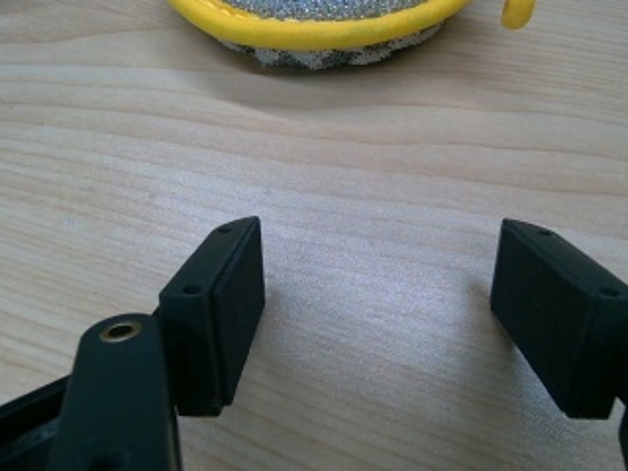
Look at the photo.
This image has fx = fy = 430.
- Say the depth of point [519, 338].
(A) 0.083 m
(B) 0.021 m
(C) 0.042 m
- A
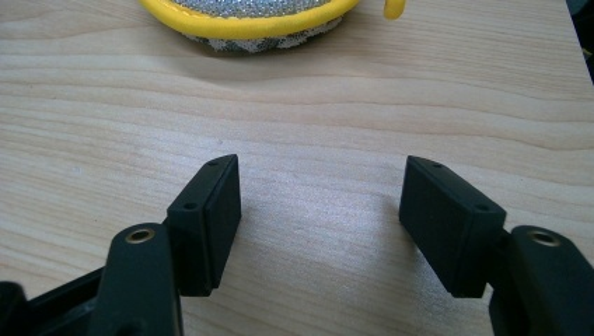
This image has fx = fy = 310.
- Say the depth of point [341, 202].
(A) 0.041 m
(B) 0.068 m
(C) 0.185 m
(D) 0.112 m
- D
